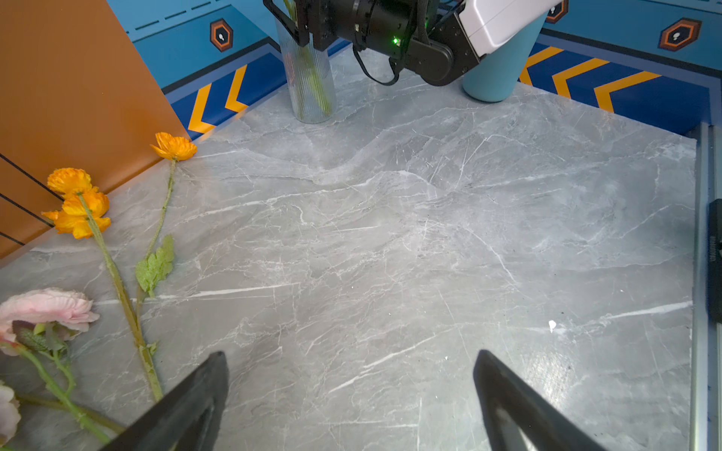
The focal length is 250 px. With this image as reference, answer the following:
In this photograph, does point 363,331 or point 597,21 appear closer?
point 363,331

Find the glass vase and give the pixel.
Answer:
(310, 78)

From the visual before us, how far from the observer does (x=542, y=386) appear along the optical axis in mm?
251

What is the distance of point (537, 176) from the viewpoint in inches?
15.83

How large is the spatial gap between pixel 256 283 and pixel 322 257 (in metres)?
0.086

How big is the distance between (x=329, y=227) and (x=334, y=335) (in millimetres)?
134

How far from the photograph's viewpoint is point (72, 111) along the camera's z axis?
347 millimetres

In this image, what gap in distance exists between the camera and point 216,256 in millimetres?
334

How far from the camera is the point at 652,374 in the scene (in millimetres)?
256

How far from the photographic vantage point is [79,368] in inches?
10.43

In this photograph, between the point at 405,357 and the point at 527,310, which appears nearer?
the point at 405,357

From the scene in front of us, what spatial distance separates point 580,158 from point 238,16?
0.639 metres

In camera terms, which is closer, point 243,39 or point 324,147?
point 324,147

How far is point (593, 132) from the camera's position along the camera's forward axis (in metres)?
0.459

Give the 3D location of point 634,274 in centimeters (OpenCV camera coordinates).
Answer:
(35.1, 6.2, 31.3)

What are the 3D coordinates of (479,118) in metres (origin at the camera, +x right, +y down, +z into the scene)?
(0.246, -0.185, 0.486)

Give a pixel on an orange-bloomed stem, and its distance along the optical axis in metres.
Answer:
[121,297], 0.300 metres

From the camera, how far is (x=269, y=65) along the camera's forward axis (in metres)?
0.550

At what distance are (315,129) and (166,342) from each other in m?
0.373
